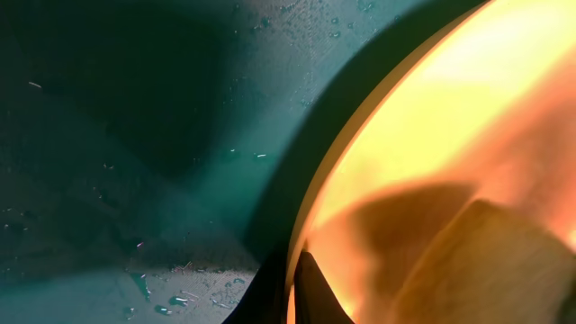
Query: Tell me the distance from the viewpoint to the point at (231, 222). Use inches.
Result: Relative to the camera, the point at (231, 222) sits at a depth of 3.4 inches.
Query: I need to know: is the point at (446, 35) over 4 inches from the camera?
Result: no
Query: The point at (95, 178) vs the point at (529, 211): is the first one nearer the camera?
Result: yes
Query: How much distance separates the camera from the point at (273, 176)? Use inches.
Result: The distance between the camera and the point at (273, 176) comes out to 3.3 inches.
